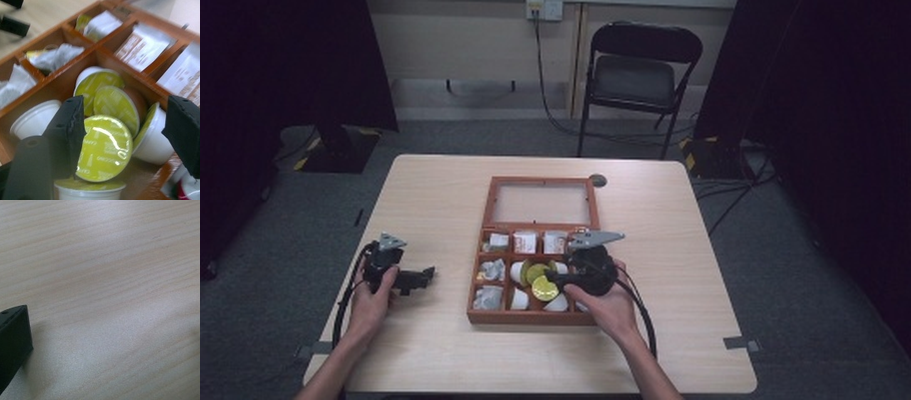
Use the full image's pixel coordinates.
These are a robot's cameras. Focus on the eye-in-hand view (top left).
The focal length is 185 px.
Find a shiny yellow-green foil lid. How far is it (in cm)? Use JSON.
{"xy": [104, 148], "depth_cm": 14.5}
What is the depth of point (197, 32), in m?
0.257
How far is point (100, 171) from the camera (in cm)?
13.6
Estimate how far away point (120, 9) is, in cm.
23.3
